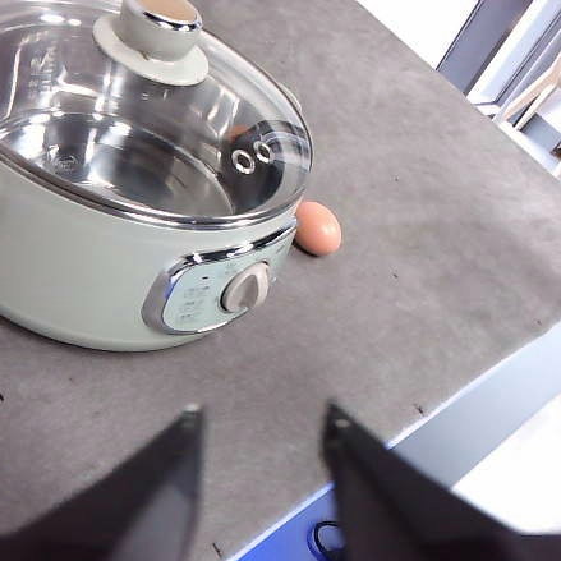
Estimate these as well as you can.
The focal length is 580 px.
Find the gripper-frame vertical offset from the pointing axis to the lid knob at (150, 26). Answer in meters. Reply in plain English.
The gripper's vertical error to the lid knob at (150, 26), expressed in its own frame, is 0.105 meters up.
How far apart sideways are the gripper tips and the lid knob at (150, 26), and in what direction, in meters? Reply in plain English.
The left/right gap between the gripper fingers and the lid knob at (150, 26) measures 0.063 meters to the left.
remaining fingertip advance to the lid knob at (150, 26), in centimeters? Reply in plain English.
Ignoring sideways offset, the lid knob at (150, 26) is ahead of the fingertips along the approach axis by 24.1 centimeters.
